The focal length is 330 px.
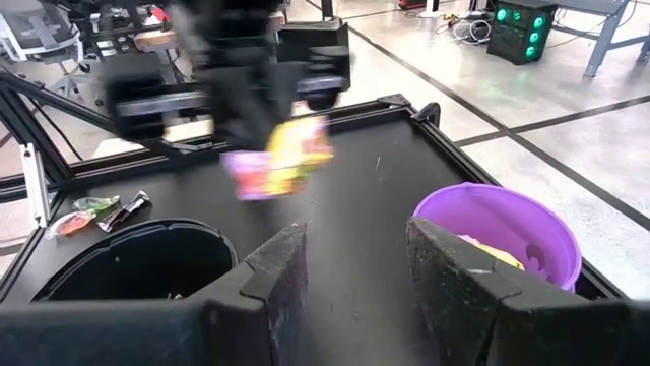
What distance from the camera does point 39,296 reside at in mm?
285

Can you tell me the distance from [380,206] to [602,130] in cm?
231.8

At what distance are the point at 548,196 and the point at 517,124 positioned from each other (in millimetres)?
760

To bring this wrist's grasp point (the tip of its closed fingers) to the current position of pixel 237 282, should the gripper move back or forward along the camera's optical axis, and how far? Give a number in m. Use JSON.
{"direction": "back", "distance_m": 0.044}

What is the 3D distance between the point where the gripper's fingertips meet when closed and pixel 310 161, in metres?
0.103

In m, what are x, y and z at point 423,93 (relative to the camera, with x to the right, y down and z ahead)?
(0.831, -0.736, 2.757)

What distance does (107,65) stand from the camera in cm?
19.2

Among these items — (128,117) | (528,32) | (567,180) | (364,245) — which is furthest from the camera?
(528,32)

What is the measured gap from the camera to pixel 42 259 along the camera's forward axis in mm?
501

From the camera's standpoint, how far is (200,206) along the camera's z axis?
566 mm

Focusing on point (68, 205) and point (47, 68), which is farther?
point (47, 68)

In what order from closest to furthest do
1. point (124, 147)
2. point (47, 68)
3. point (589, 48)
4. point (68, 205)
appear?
point (68, 205) < point (124, 147) < point (589, 48) < point (47, 68)

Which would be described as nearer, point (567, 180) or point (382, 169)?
point (382, 169)

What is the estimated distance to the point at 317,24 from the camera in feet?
8.672

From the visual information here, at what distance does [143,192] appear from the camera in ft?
2.011

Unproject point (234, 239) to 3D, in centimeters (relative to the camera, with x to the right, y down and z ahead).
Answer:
(-13.5, 8.8, 49.8)

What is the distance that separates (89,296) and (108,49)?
1.926 m

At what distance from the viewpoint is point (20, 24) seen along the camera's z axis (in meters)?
2.907

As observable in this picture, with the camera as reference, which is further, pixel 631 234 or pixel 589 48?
pixel 589 48

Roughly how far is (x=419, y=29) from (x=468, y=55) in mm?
1056

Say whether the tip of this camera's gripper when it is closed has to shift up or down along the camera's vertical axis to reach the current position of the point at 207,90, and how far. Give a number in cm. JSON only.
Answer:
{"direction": "up", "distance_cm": 8.0}

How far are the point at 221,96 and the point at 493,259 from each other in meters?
0.197

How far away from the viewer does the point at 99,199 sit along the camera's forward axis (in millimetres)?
572

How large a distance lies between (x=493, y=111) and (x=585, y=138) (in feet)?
1.939

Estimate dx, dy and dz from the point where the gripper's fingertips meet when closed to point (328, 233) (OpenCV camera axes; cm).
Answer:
(-0.3, 5.9, 38.1)

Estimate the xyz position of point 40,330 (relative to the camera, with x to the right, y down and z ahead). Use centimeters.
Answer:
(-3.1, 1.6, 3.5)

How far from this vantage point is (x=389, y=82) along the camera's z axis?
116.93 inches
